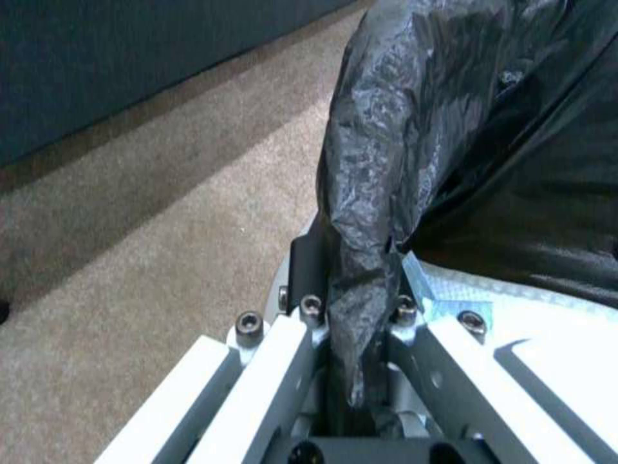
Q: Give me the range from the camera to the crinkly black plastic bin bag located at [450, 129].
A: around 13.1 cm
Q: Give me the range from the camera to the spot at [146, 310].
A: around 40.5 cm
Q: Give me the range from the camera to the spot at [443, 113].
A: around 12.6 cm
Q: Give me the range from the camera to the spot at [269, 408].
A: around 6.7 cm
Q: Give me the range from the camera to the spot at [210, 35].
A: around 31.5 cm
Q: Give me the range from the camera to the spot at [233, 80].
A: around 61.1 cm
